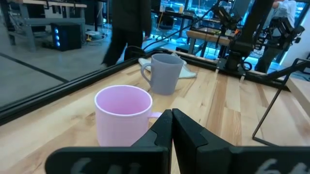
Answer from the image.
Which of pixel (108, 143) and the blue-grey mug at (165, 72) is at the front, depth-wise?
pixel (108, 143)
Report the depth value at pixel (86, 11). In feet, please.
12.1 feet
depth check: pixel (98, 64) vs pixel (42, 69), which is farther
pixel (98, 64)
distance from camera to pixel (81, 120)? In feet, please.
1.0 feet
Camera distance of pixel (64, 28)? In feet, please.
9.1 feet
